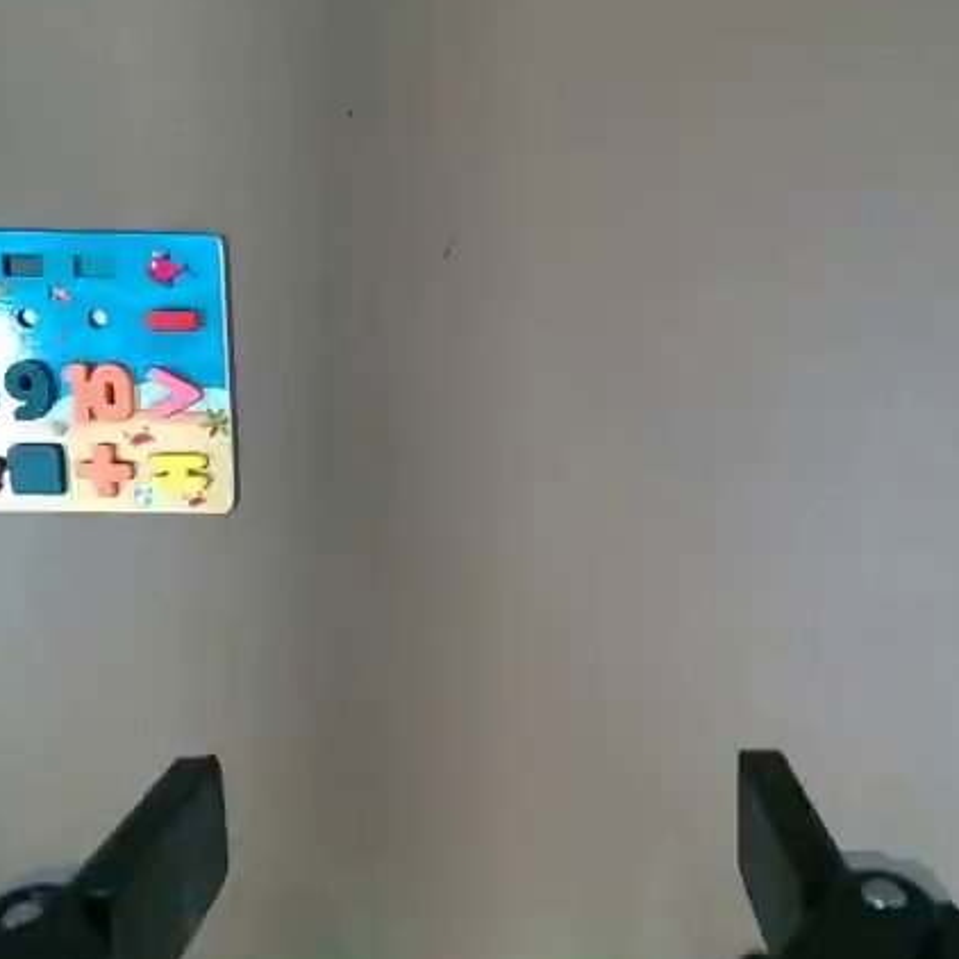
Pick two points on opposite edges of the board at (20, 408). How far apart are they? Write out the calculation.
Real size ≈ 17.9 cm
Edges: (19, 510), (23, 231)
Apparent size = √((23 - 19)² + (510 - 231)²) = 279 px
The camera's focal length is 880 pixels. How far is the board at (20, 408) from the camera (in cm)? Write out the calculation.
Distance = focal length × real size / apparent size = 880 × 17.9 / 279 = 56.5 cm
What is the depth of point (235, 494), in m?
0.573
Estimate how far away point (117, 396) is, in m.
0.557
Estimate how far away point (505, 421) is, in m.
0.567
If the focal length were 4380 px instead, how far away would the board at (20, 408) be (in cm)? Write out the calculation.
Distance = focal length × real size / apparent size = 4380 × 17.9 / 279 = 281.0 cm
